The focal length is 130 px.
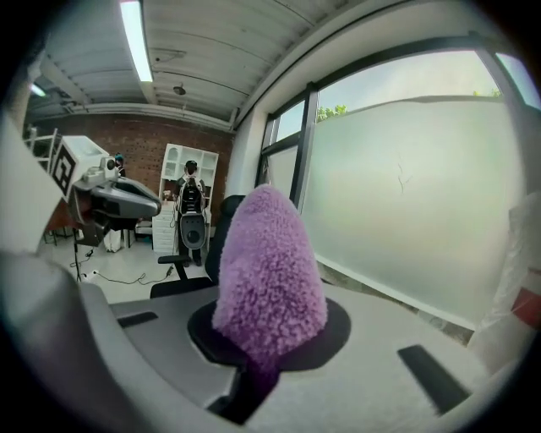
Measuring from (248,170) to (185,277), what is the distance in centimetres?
166.1

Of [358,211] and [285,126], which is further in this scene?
[285,126]

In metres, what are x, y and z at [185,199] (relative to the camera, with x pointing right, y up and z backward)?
(-1.164, 0.155, -1.507)

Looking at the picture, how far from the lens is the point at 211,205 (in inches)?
107.87

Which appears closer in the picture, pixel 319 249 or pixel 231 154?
pixel 319 249

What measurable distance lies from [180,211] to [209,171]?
1204 millimetres

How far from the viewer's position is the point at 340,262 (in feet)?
2.830

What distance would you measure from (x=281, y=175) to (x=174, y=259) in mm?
1494

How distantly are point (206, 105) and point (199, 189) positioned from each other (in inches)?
79.57

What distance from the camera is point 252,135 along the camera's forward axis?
186.2 centimetres

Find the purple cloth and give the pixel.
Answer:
(269,271)

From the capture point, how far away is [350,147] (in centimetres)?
84.9

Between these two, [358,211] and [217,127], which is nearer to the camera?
[358,211]

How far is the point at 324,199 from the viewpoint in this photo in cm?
105.6

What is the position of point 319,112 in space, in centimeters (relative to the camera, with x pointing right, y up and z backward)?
(51.3, 107.5, -114.5)

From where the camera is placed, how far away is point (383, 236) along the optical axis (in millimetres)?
630

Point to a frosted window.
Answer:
(406,194)

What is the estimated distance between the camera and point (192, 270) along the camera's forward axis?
5.230ft

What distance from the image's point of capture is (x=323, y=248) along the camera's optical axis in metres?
1.015
